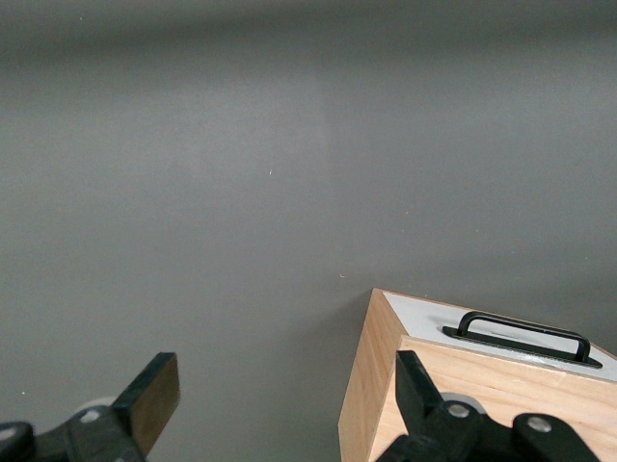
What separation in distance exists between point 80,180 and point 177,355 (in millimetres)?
332

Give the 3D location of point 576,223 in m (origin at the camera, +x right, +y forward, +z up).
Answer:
(0.431, 0.604, 0.019)

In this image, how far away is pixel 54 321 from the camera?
0.633 meters

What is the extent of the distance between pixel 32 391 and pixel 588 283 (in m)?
0.971

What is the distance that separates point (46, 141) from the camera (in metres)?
0.592

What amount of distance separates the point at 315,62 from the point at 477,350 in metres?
0.464

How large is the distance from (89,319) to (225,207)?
1.002 feet

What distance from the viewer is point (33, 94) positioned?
1.911 feet

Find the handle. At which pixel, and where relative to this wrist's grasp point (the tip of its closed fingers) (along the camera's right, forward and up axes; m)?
[526, 326], offset (0.273, 0.289, -0.050)

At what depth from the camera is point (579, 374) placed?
416mm

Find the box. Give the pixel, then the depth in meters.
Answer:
(483, 385), 0.416 meters

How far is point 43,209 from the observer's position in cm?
60.6

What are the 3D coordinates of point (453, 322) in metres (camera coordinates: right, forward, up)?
(0.198, 0.519, -0.122)

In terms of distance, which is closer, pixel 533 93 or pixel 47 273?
pixel 533 93

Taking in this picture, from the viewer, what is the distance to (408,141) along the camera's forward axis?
58.9cm

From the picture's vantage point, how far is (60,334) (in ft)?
2.085

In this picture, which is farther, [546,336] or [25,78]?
[25,78]

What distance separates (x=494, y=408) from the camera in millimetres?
420

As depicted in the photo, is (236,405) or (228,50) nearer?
(228,50)
